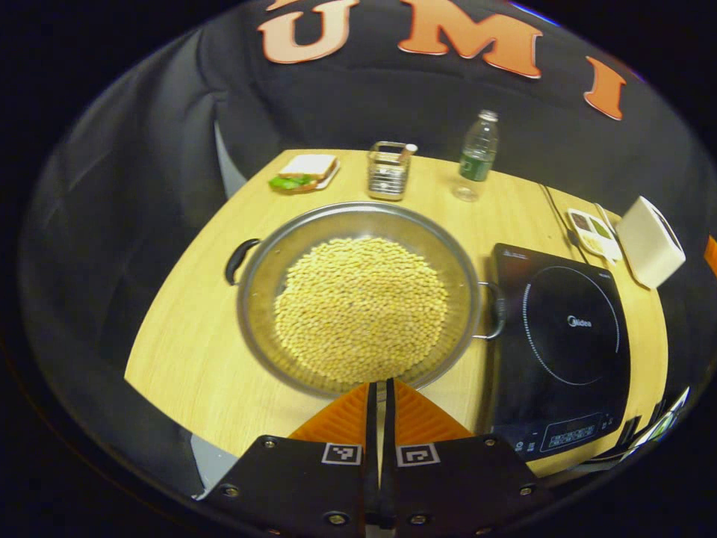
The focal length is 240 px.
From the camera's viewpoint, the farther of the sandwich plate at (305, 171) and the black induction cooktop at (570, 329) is the sandwich plate.
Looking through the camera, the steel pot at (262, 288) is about 27 cm away.
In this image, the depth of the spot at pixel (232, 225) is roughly 43 cm.
